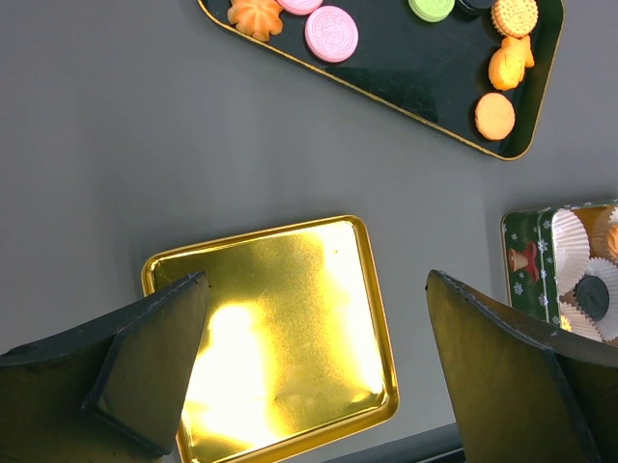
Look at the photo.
Seen from the wrist camera, if the arm fetches the paper cup at pixel (x=572, y=245) and brings it back to the gripper's starting point, is the trip back a move to the left?
(A) yes (B) no
A
If arms enter from the left and right edges of the photo and the nearer arm always does the grasp, should the left arm take the orange cookie at pixel (x=494, y=115)?
(A) no (B) yes
A
